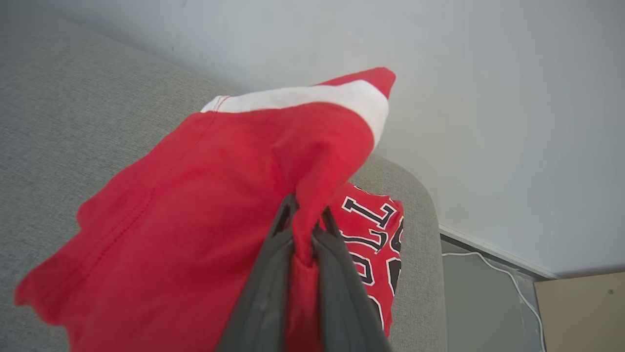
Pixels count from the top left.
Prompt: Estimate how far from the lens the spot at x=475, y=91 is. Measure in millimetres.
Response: Around 369 millimetres

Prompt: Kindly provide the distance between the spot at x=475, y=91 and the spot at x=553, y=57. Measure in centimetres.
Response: Around 9.7 centimetres

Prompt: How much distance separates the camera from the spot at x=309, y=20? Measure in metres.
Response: Around 0.340 metres

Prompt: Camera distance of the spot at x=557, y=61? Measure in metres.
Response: Around 0.305 metres

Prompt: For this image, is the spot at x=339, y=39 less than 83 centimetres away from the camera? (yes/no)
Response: Yes

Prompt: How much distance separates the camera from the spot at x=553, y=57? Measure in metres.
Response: Around 0.302 metres

